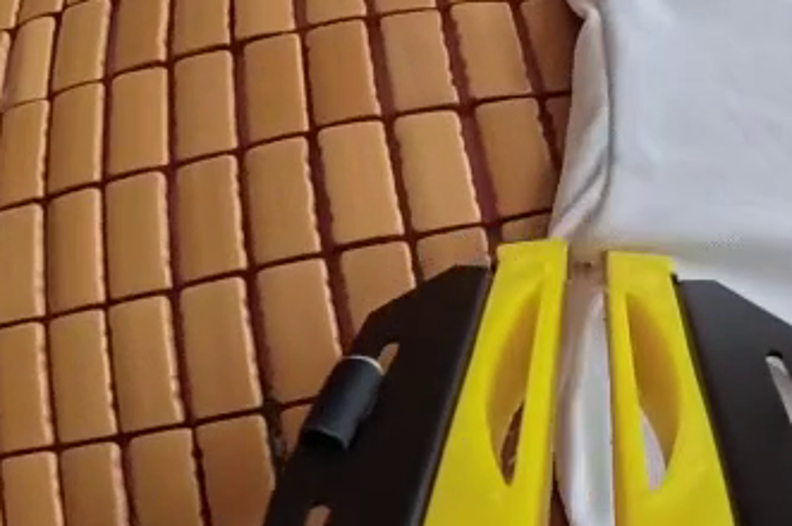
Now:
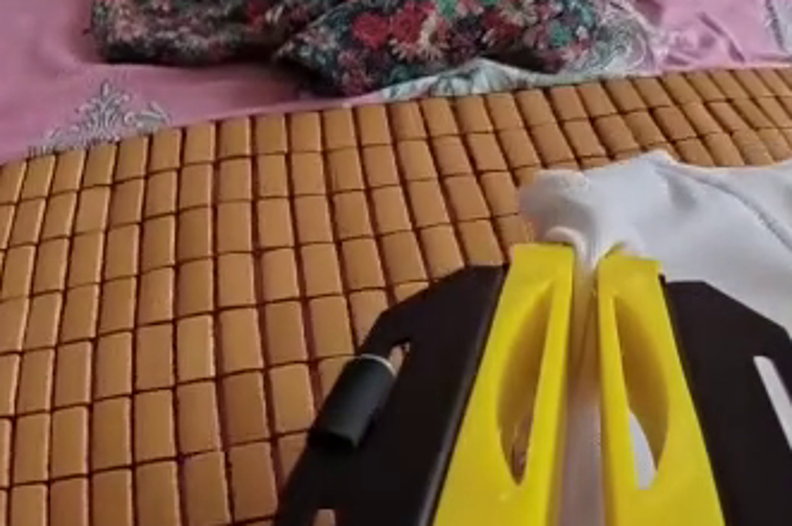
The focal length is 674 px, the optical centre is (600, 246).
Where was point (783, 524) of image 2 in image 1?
on the gripper
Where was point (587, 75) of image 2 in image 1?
out of view
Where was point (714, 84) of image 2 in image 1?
out of view
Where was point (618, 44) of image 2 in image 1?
out of view
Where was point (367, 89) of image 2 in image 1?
out of view
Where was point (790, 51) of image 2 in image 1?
out of view
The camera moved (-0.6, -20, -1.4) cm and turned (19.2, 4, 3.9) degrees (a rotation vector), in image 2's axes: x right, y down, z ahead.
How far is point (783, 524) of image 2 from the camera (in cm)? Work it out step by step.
Same point in image 1: it moves with the camera, so can't triangulate
Depth ≈ 7.3 cm
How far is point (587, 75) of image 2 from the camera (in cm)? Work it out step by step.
Same point in image 1: out of view, so can't triangulate
Depth ≈ 59.6 cm
